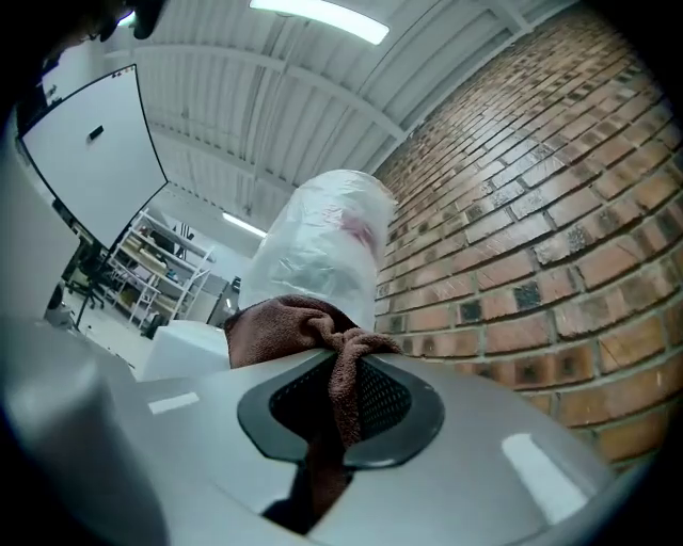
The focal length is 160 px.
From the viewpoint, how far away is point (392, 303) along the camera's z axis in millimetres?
478

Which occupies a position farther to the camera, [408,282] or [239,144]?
[239,144]

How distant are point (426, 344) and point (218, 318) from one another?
473.7 cm

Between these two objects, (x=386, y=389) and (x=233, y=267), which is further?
(x=233, y=267)

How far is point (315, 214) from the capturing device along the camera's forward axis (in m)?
0.273

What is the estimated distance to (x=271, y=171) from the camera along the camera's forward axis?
2120 mm

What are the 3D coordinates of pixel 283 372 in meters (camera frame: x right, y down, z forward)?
(-0.029, 0.050, 0.066)

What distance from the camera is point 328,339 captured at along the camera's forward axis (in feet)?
0.329

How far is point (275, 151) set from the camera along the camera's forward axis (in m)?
1.834

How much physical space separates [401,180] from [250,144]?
2257 mm

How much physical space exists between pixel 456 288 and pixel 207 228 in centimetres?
452.0

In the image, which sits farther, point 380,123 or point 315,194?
point 380,123

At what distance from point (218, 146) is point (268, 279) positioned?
10.133 ft

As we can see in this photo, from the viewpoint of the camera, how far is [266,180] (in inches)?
83.18

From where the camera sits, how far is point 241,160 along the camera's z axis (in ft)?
6.400

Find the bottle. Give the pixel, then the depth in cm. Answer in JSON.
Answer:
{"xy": [327, 256], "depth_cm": 23.1}

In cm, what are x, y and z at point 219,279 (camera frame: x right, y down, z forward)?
(-319.1, 28.4, 351.4)

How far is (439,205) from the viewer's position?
1.534 feet

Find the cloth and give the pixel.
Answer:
[283,319]
